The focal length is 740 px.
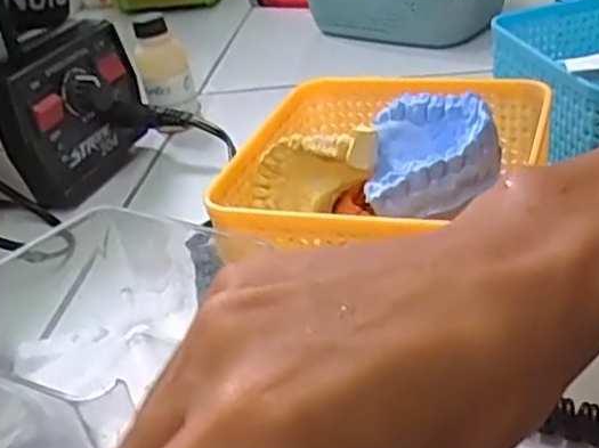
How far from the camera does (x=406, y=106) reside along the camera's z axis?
0.325 metres

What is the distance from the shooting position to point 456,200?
29.2cm

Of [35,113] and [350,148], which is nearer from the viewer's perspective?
[350,148]

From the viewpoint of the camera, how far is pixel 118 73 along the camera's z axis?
0.487 m

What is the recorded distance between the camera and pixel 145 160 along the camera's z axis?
0.514m

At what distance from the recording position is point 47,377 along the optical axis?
0.320 metres

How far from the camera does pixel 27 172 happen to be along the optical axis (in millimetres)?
446

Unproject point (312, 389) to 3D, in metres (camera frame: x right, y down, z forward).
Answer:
(0.003, 0.034, 0.151)

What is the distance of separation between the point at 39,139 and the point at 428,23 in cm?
30.5

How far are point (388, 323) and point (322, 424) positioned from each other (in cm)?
2.8

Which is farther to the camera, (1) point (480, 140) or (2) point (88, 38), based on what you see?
(2) point (88, 38)

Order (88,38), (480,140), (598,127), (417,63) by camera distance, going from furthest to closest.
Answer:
(417,63), (88,38), (598,127), (480,140)

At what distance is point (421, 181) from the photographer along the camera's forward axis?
0.287 m

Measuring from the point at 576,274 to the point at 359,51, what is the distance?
482mm

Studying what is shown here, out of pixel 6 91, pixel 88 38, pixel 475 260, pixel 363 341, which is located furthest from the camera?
pixel 88 38

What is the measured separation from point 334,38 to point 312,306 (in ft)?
1.681

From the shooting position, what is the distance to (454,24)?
58.0cm

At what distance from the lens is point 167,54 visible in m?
0.521

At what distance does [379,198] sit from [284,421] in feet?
0.509

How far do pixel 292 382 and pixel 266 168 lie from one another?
203 mm

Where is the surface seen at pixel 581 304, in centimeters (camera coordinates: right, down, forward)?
(6.9, 1.9, 17.3)

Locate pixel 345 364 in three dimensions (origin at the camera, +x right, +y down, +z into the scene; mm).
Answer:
(10, 30, 155)

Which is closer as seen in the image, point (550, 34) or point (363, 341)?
point (363, 341)
